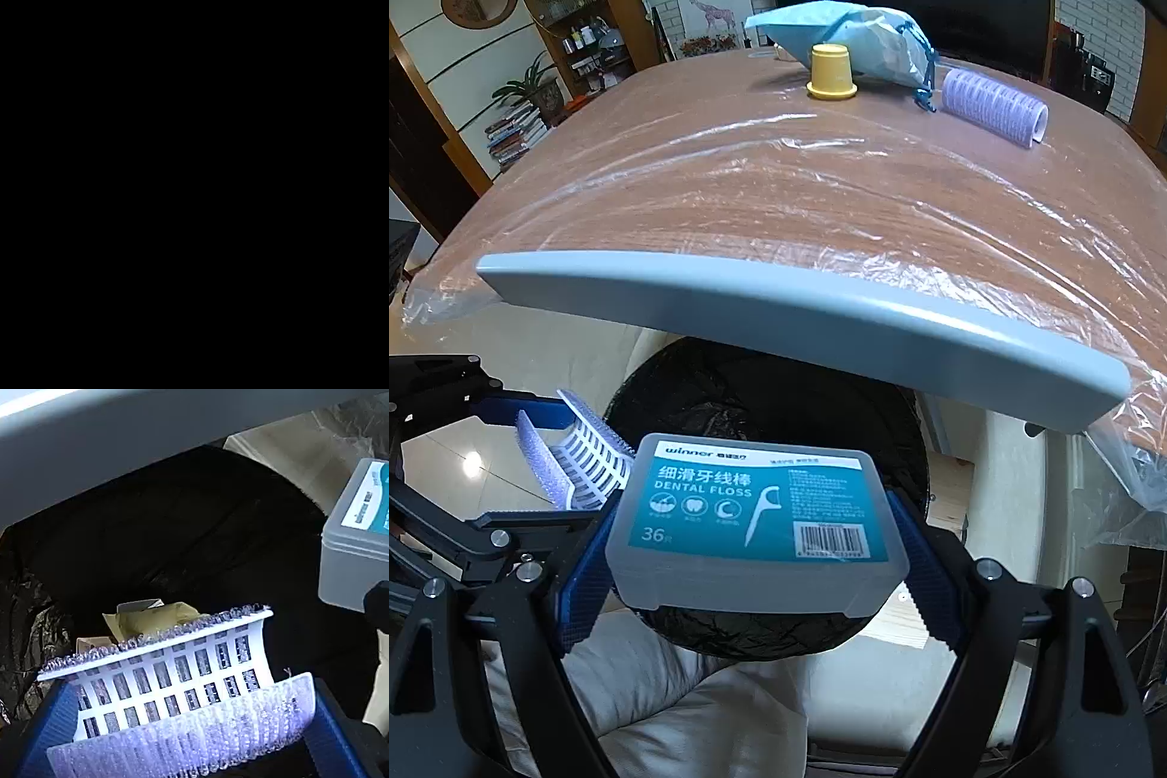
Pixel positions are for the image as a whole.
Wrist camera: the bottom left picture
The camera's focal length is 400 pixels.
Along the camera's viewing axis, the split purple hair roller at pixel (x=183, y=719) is 8.4 centimeters out.
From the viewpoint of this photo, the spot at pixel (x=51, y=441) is 7.4 centimeters away.
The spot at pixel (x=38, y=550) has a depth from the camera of 23.1 centimeters.
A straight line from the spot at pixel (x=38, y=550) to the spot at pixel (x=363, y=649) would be 21.4 centimeters long.
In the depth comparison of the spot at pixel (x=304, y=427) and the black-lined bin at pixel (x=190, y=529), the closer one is the black-lined bin at pixel (x=190, y=529).
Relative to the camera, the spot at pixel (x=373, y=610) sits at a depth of 10.2 centimeters.
